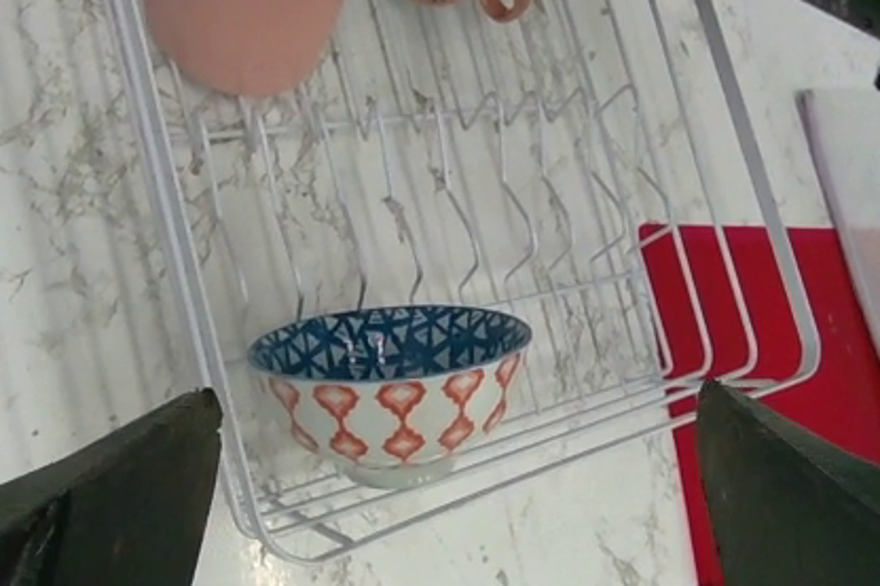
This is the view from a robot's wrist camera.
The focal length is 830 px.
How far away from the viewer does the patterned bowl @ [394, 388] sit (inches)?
11.4 inches.
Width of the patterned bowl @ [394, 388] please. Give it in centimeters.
8.8 centimeters.
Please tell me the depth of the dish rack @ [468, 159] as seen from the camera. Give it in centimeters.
48.4 centimeters.
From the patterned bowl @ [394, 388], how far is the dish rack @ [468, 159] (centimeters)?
22.6 centimeters.
